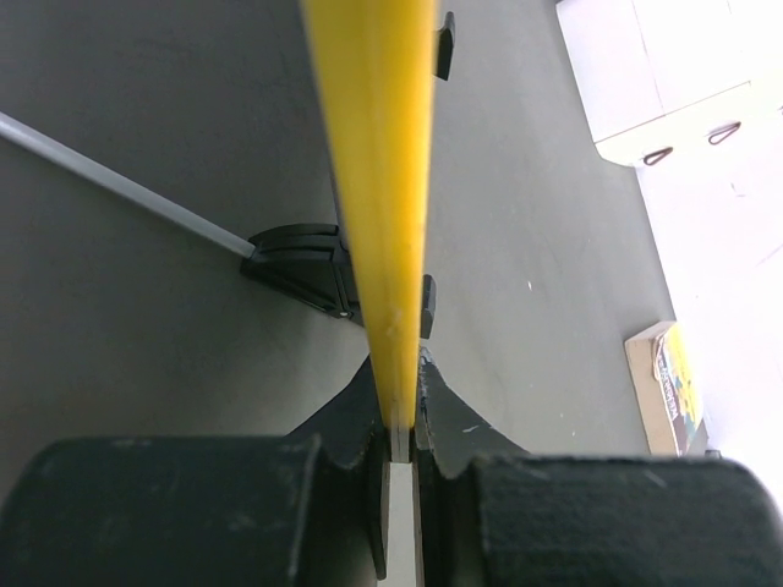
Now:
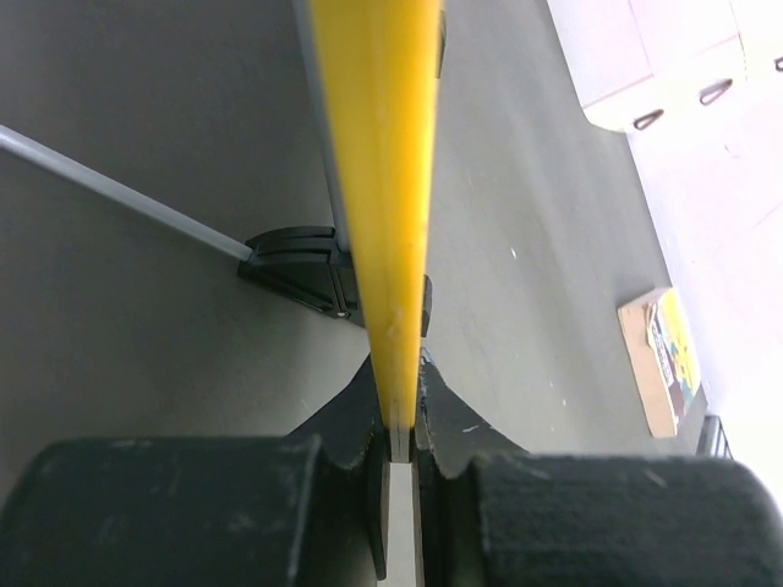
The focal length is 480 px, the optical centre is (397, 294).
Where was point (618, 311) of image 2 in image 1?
[625, 343]
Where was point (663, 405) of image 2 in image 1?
[667, 438]
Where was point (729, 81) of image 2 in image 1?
[738, 123]
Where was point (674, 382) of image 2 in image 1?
[678, 415]
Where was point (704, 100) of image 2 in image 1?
[712, 140]
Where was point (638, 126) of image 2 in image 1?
[647, 162]
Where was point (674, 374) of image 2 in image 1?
[678, 408]
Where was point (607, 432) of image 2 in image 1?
hidden
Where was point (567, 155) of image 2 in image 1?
[579, 189]
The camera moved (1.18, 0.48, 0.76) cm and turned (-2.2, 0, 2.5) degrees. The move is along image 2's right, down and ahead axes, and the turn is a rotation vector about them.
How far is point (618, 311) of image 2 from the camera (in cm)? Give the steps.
In image 1: (625, 343)
Lens distortion: small
Without the rotation = (625, 343) rotated by (2.2, 0, -2.5) degrees = (626, 314)
Parallax in x = 626 - 618 = 8 px, too small to triangulate
Depth ≈ 46.6 cm
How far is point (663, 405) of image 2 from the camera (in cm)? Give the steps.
In image 1: (667, 438)
Lens distortion: small
Without the rotation = (667, 438) rotated by (2.2, 0, -2.5) degrees = (670, 406)
Parallax in x = 670 - 663 = 7 px, too small to triangulate
Depth ≈ 45.1 cm
